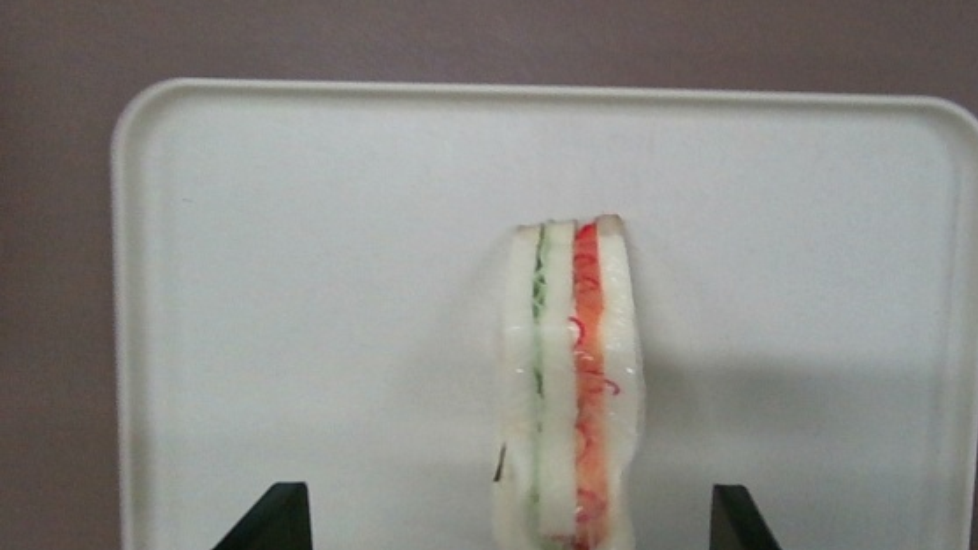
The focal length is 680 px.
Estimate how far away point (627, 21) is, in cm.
29.2
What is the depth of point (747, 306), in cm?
29.9
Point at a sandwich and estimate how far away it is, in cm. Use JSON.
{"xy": [569, 394], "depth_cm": 23.2}
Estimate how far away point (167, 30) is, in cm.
29.8
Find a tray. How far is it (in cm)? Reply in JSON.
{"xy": [283, 287], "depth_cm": 30.3}
